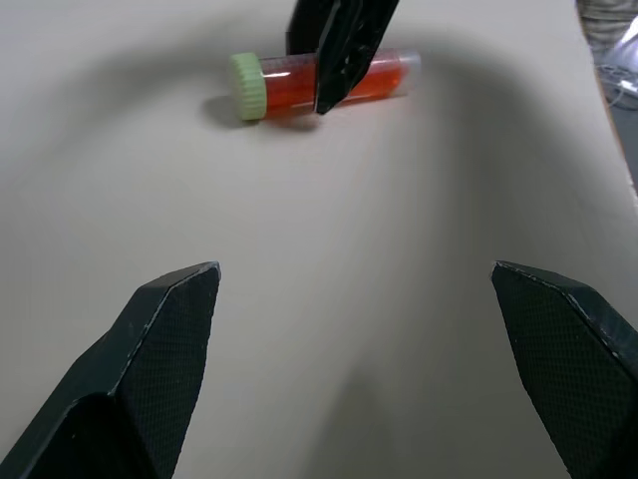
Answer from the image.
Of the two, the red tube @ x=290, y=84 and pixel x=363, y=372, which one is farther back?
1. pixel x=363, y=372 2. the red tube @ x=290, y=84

2. the red tube @ x=290, y=84

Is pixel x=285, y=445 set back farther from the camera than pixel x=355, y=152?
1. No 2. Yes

1. No

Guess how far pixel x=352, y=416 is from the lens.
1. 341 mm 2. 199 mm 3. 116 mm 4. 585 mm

3. 116 mm

